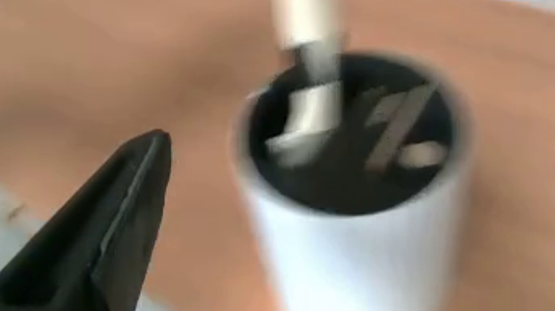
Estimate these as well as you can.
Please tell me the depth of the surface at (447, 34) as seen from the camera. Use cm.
approximately 73.5 centimeters

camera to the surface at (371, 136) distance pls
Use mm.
approximately 345 millimeters

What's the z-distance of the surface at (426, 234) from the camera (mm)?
approximately 335 millimeters

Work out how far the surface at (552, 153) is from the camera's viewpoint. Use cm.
approximately 55.5 centimeters

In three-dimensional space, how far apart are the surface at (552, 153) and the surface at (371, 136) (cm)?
approximately 31.9 centimeters

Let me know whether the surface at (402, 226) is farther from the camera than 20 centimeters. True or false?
true

